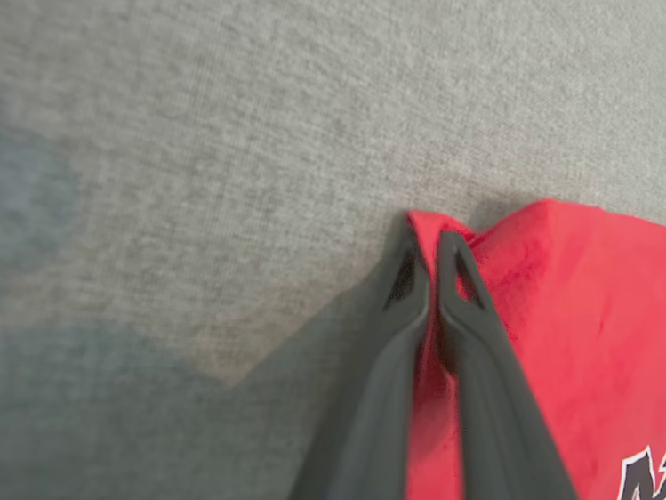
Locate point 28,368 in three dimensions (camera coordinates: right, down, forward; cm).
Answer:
(-3.5, 1.4, 5.8)

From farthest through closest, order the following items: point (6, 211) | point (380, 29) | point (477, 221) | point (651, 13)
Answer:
point (651, 13)
point (477, 221)
point (380, 29)
point (6, 211)

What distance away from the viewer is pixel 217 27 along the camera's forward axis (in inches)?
2.49

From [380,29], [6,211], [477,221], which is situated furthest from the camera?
[477,221]

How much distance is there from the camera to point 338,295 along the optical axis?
3.10 inches

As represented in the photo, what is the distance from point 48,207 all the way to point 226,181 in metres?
0.02

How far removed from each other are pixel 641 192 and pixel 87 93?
177 millimetres

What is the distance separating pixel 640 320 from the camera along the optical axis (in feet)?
0.51

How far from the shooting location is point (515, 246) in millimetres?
106

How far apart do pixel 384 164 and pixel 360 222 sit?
0.01 m

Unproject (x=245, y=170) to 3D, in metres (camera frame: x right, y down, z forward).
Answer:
(-0.013, -0.012, 0.068)

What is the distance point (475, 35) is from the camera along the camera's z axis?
0.299 ft

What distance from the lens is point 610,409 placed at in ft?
0.50

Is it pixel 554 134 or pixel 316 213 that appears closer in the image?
pixel 316 213

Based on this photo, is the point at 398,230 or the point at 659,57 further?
the point at 659,57

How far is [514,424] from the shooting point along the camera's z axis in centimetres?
6.0

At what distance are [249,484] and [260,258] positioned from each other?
0.120 ft

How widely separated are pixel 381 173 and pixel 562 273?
0.07 metres

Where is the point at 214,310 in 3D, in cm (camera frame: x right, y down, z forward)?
(-1.7, 0.9, 6.8)

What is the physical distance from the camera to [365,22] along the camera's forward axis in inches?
2.97

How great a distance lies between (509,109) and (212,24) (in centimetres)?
7.0

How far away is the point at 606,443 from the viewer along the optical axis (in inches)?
6.07
